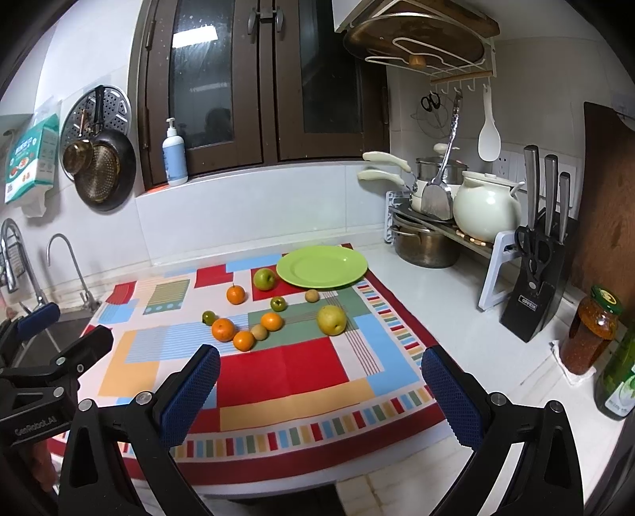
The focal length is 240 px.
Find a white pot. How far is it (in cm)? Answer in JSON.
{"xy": [486, 203], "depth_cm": 36.6}
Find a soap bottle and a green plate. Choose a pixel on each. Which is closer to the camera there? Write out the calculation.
Soap bottle: at (173, 144), depth ≈ 47.2 cm
Green plate: at (318, 266), depth ≈ 61.9 cm
Compare the depths: 47.2 < 61.9
Closer to the camera: soap bottle
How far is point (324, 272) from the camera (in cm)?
59.0
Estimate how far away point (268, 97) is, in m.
0.539
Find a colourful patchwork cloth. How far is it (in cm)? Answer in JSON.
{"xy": [307, 402], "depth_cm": 28.6}
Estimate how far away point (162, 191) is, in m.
0.515
